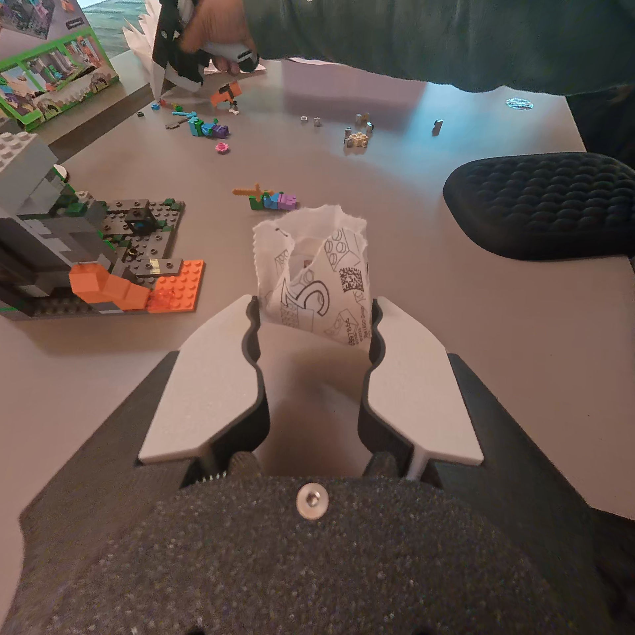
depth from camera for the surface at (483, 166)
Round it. approx. 26cm
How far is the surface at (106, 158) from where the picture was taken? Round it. approx. 31cm
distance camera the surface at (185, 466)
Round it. approx. 6cm
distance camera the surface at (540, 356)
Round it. approx. 17cm
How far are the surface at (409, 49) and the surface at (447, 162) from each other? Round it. approx. 13cm
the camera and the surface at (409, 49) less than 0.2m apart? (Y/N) N
